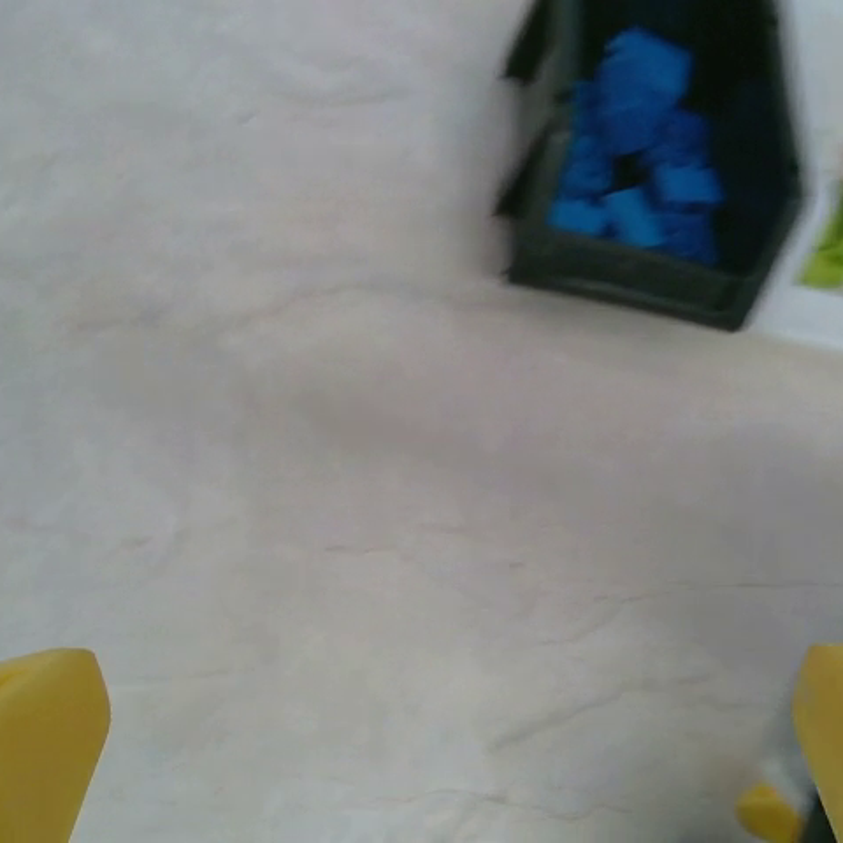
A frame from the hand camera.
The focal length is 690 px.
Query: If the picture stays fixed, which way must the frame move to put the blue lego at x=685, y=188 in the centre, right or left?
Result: Right.
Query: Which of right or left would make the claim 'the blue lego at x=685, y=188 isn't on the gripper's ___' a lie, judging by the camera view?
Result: Right.
